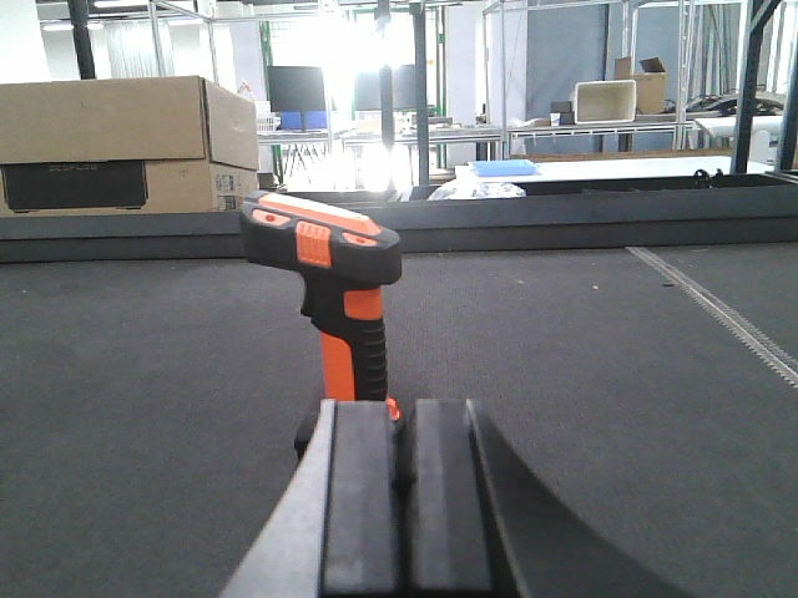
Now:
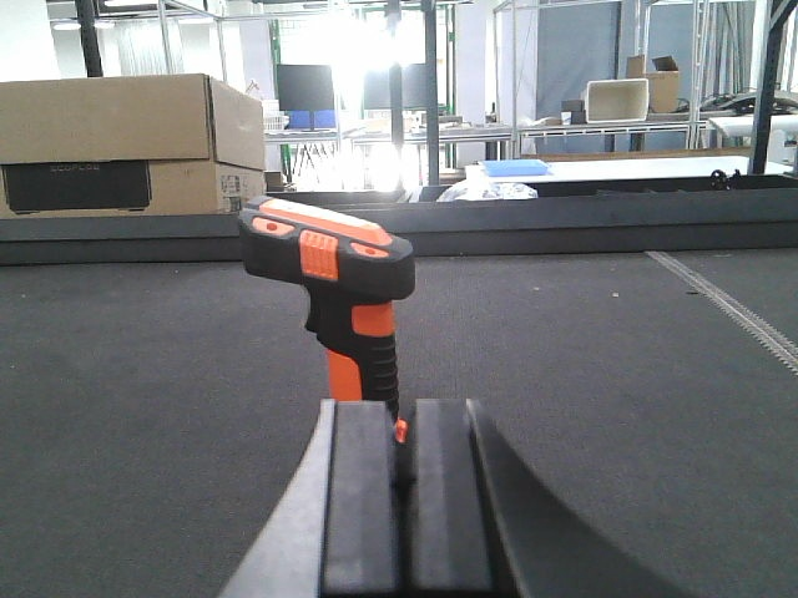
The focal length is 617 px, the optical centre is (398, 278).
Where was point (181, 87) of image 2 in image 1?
[176, 89]
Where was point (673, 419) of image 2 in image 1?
[644, 398]
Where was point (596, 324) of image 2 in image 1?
[576, 314]
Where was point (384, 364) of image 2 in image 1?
[374, 345]
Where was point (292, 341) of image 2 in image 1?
[287, 331]
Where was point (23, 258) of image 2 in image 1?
[21, 256]
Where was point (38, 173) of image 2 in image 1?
[36, 173]
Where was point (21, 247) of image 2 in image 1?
[20, 245]
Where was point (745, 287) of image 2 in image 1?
[718, 279]
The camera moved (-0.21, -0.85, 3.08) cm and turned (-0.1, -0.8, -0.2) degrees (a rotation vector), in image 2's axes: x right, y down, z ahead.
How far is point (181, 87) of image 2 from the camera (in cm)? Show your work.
Match in image 1: (176, 89)
Lens distortion: small
Without the rotation = (176, 89) rotated by (0.1, 0.8, 0.2) degrees = (186, 88)
Parallax in x = 186 - 181 = 5 px, too small to triangulate
Depth by eye ≈ 95.3 cm
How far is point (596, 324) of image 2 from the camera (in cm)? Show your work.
Match in image 1: (576, 314)
Lens distortion: small
Without the rotation = (576, 314) rotated by (0.1, 0.8, 0.2) degrees = (585, 314)
Parallax in x = 585 - 596 = -11 px
Pixels from centre = 585 - 398 = 187 px
Depth = (focal length × move right - pixels from centre × move ahead) / parallax = (617 × (-0.21) - 187 × 3.08) / (-11) = (-129.57 - 575.96) / (-11) = -705.53 / (-11) = 64.1 cm
